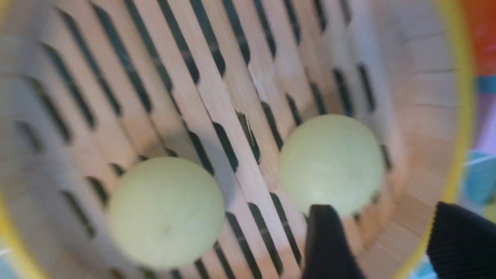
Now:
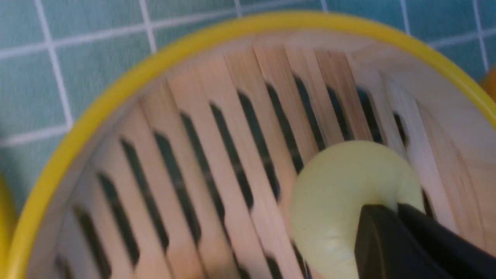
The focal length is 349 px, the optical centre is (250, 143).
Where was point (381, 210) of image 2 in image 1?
on the gripper
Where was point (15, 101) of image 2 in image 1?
out of view
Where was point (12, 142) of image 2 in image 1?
out of view
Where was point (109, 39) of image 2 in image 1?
out of view
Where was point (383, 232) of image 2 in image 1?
on the gripper
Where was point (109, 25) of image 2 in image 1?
out of view
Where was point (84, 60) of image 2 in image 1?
out of view
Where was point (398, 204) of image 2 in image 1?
on the gripper
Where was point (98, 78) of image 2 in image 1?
out of view
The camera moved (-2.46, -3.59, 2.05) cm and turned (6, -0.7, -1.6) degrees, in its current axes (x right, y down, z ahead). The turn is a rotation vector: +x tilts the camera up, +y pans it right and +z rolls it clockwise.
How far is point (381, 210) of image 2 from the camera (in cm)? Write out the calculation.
In image 1: it moves with the camera, so can't triangulate
Depth by eye ≈ 10.9 cm
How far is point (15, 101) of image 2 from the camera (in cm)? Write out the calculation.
In image 1: out of view, so can't triangulate
Depth by eye ≈ 16.9 cm
